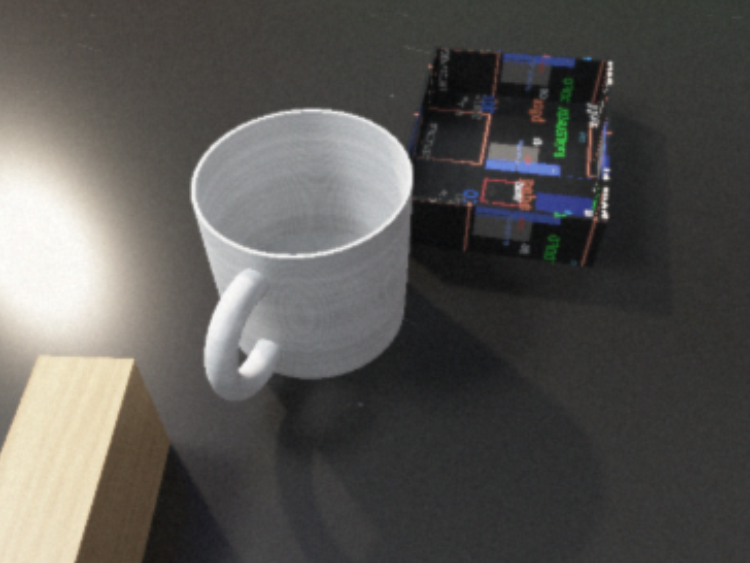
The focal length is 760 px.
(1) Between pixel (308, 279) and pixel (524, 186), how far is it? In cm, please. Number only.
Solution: 14.2
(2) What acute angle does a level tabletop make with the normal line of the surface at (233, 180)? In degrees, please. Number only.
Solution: 1
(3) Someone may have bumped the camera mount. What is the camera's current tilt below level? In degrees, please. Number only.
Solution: 48
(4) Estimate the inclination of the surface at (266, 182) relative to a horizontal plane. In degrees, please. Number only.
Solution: 89
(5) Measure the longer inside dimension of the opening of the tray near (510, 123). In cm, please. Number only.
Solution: 10.3
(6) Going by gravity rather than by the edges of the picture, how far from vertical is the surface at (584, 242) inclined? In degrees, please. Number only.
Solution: 0
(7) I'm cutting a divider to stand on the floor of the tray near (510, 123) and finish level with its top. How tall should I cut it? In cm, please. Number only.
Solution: 2.3
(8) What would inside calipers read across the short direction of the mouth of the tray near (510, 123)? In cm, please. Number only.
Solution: 7.8
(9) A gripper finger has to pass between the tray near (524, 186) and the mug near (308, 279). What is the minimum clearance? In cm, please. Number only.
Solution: 1.1
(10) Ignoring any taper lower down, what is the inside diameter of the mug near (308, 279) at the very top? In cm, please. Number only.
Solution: 7.0
